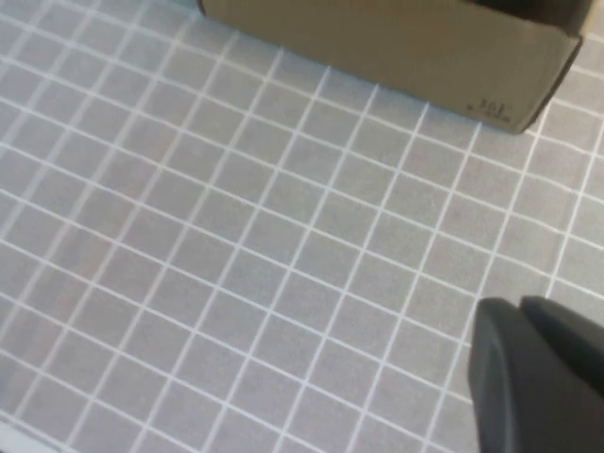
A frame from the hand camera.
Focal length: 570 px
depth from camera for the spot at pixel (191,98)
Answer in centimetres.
Roughly 52.4 centimetres.
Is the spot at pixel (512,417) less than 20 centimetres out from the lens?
Yes.
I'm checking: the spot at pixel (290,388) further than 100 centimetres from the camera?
No.
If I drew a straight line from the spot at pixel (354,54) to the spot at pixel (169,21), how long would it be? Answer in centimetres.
Roughly 18.9 centimetres.
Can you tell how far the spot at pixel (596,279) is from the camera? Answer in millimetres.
Roughly 447 millimetres.
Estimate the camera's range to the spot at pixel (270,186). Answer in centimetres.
Roughly 49.1 centimetres.
